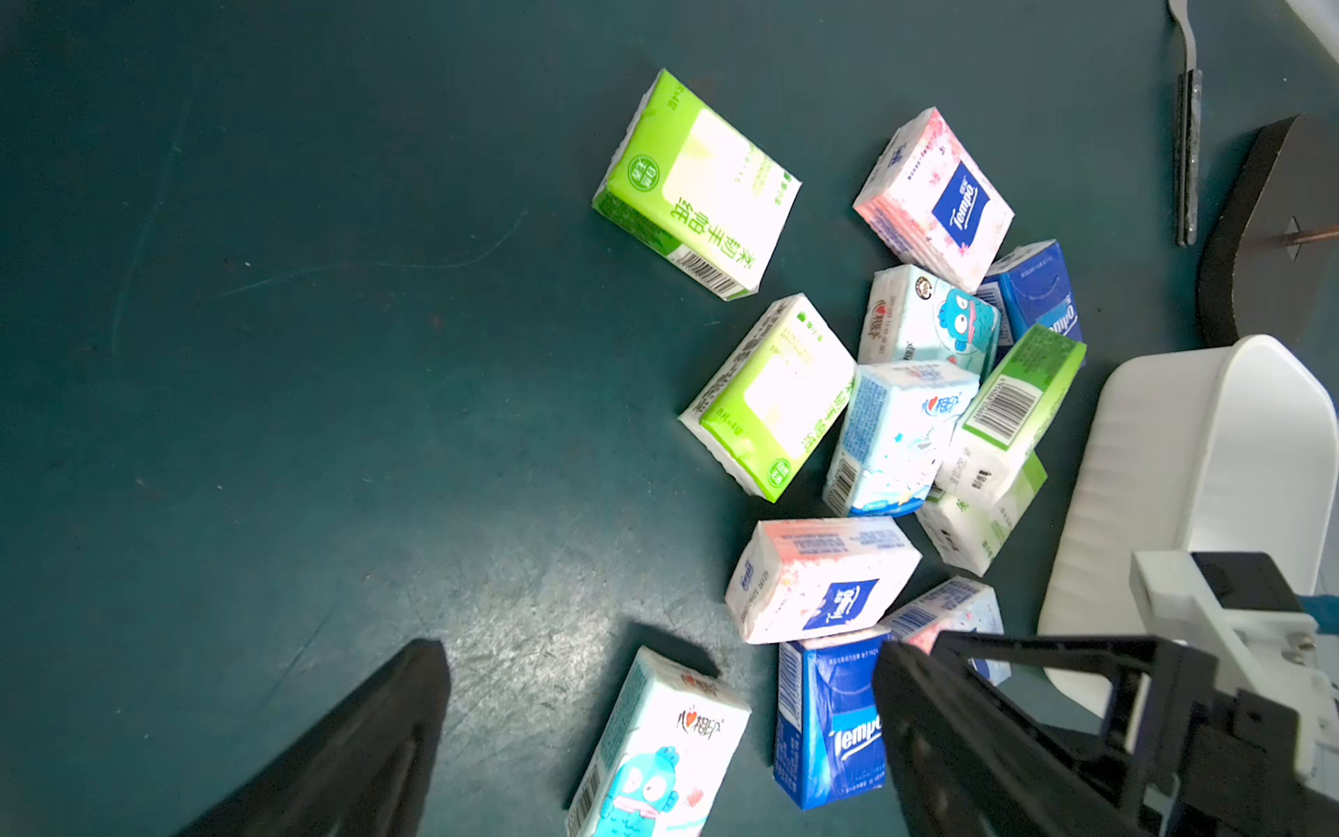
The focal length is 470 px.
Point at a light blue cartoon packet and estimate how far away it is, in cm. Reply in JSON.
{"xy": [653, 777], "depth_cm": 18.8}
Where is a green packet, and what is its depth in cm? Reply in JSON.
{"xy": [694, 190], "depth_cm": 18.3}
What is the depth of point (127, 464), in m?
0.15
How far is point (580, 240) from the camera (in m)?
0.20
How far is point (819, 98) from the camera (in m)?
0.23
